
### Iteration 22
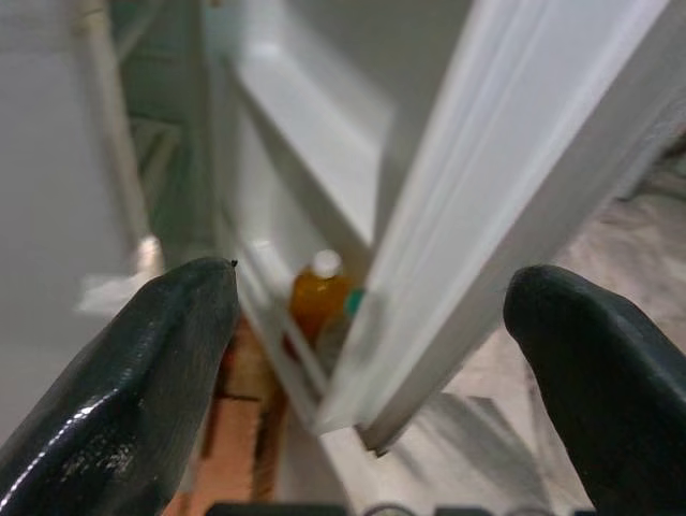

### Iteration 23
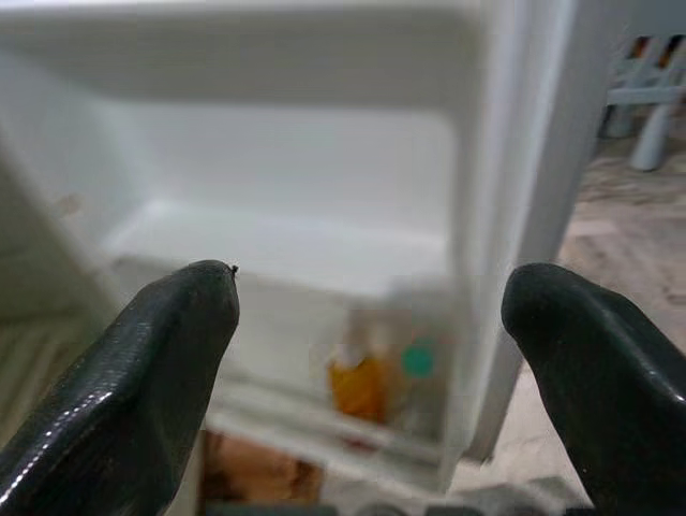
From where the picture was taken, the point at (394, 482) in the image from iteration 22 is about 80.3 cm away.
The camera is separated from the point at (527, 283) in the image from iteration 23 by 9.2 cm.
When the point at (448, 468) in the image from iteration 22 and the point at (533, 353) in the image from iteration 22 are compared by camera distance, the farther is the point at (448, 468) in the image from iteration 22.
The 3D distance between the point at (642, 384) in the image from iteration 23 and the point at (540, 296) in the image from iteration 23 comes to 2.7 cm.
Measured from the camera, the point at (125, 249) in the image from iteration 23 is 44.7 cm away.
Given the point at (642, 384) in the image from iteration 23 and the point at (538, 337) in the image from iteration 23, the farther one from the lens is the point at (538, 337) in the image from iteration 23.
